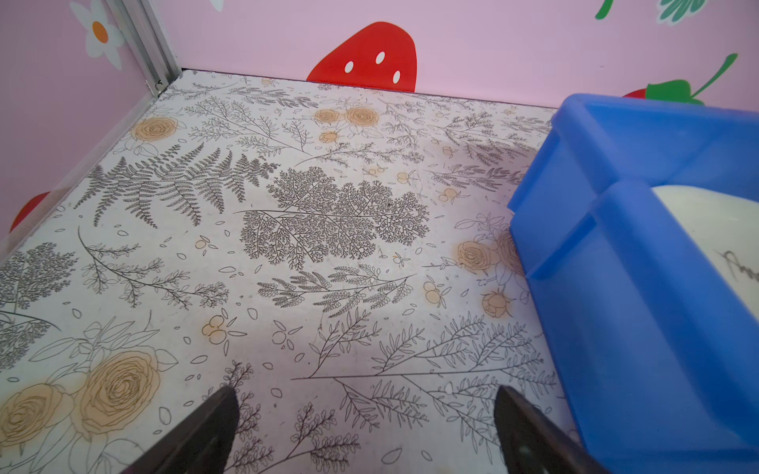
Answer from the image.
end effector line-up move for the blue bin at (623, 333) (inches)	right by 4.5, up by 0.1
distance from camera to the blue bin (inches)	4.7
